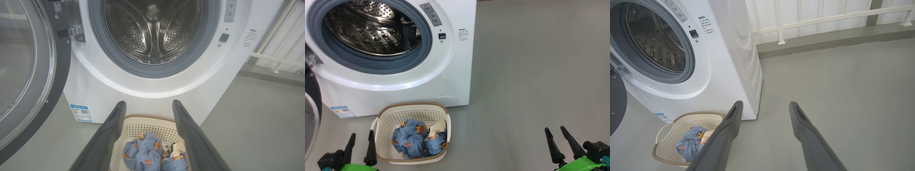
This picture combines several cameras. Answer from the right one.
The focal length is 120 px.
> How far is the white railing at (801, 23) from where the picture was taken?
101.7 cm.
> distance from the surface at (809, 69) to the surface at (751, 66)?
45.5 cm.
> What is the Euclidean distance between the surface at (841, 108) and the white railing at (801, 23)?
81.1 cm.
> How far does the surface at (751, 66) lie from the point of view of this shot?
58.6 cm.
